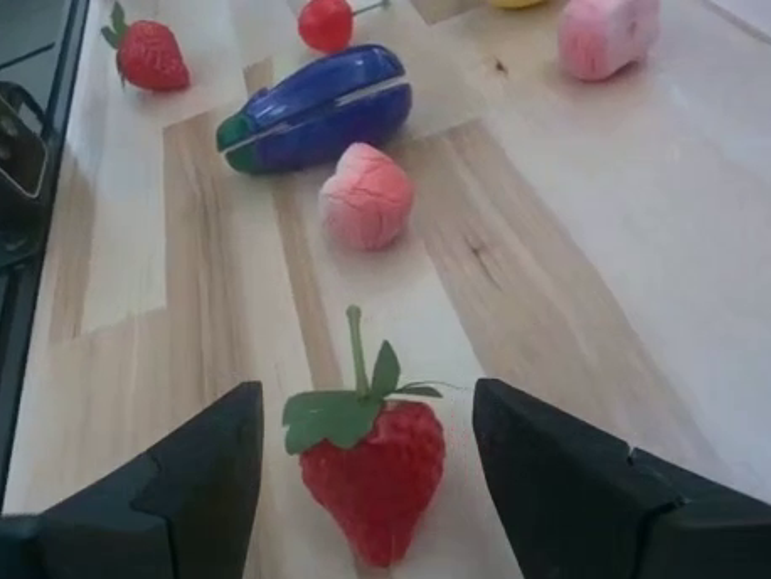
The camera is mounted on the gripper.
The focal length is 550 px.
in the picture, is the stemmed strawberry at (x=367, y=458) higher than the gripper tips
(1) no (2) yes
(1) no
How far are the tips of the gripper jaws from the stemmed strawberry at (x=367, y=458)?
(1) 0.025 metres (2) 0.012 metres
(2) 0.012 metres
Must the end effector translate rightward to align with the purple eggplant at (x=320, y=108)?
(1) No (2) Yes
(1) No
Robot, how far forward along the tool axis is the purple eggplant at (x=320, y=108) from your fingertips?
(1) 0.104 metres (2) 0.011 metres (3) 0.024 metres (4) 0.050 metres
(1) 0.104 metres
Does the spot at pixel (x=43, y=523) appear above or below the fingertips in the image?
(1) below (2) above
(1) below
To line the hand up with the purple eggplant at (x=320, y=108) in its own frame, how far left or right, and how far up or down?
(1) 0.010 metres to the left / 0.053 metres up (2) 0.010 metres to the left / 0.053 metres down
(1) 0.010 metres to the left / 0.053 metres up
